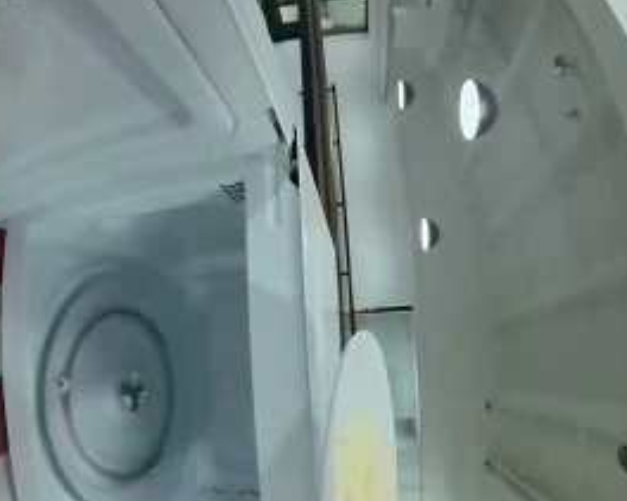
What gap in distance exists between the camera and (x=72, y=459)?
0.225 m

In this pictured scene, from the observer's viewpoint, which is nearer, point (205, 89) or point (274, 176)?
point (205, 89)

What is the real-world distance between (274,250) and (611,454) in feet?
13.396

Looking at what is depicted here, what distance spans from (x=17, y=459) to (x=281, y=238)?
259 millimetres

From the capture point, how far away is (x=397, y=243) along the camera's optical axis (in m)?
6.356

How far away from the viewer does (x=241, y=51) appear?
0.128 m

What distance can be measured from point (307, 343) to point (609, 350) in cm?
393.5

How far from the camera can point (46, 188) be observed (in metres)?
0.205

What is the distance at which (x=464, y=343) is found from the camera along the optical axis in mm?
5587

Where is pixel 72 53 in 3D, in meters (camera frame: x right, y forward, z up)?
(-0.088, 0.119, 0.078)

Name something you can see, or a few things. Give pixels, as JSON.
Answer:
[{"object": "plate", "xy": [352, 435]}]

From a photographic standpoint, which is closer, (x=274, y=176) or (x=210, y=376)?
(x=274, y=176)

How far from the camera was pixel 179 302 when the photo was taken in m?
0.445

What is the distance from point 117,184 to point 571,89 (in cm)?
423.3

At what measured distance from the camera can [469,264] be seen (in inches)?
227.42

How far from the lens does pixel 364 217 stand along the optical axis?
21.502 feet

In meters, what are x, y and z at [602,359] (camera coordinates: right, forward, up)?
(2.859, 2.863, -0.925)

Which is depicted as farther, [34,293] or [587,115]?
[587,115]
